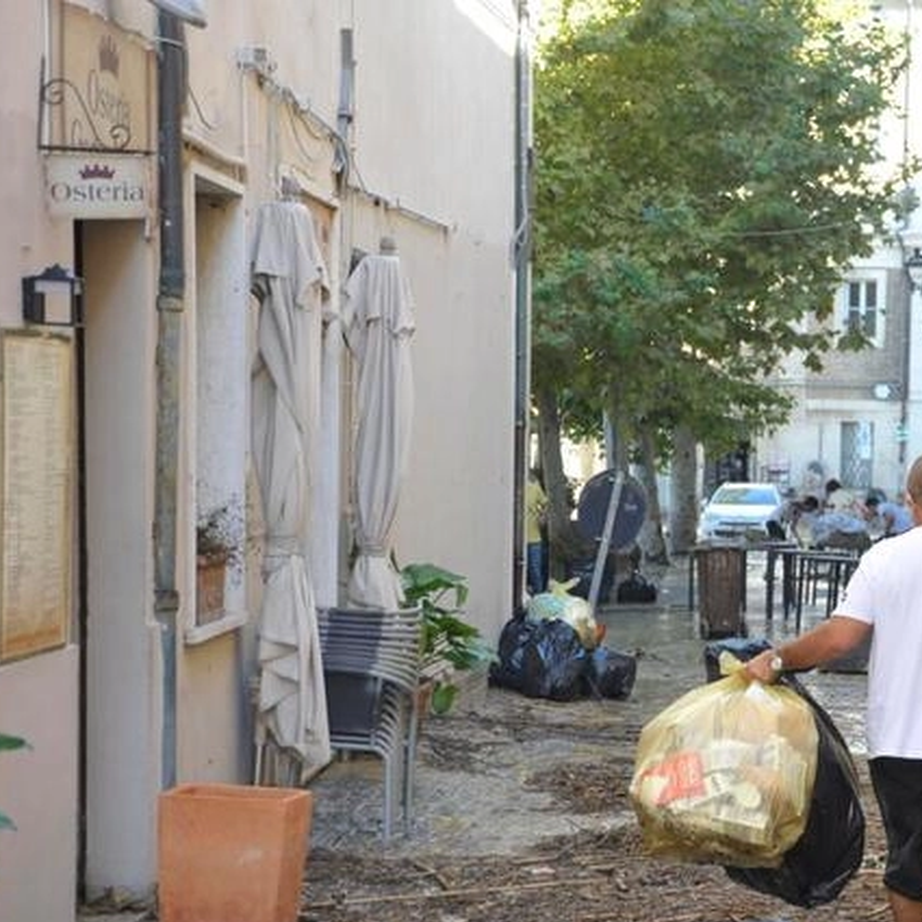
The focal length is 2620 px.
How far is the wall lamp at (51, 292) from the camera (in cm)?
793.8
